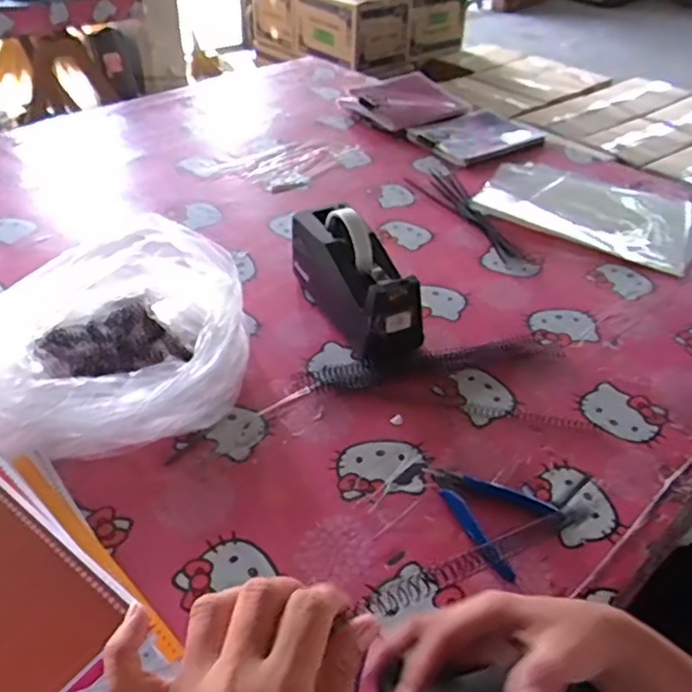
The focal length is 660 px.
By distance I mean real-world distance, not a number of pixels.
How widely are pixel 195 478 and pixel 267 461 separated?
6.8 centimetres

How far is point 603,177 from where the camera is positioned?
1109 millimetres

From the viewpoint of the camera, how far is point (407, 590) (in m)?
0.524

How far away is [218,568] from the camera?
20.98 inches

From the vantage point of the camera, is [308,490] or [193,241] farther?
[193,241]

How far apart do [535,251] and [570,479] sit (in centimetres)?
40.1

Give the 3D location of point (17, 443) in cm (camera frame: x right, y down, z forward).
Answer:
(-29.6, 8.8, 59.2)

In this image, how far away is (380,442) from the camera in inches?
25.33

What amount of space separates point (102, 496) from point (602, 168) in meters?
0.952

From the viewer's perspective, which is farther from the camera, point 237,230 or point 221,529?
point 237,230

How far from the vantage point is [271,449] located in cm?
62.8

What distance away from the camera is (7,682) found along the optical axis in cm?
43.6

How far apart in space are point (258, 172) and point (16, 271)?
1.384 feet

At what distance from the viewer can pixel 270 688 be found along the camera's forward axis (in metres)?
0.240

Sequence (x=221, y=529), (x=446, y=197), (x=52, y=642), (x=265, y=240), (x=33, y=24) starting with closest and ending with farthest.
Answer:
1. (x=52, y=642)
2. (x=221, y=529)
3. (x=265, y=240)
4. (x=446, y=197)
5. (x=33, y=24)

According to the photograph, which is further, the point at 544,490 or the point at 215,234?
the point at 215,234

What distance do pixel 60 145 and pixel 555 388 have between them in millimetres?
915

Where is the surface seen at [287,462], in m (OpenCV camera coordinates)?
(-0.055, 0.109, 0.616)

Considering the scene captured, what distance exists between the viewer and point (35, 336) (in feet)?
2.298

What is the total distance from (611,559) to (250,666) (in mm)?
413

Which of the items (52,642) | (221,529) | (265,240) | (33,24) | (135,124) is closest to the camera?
(52,642)

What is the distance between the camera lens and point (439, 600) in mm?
521

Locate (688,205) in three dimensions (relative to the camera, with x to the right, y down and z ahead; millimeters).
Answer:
(543, -223, 1042)
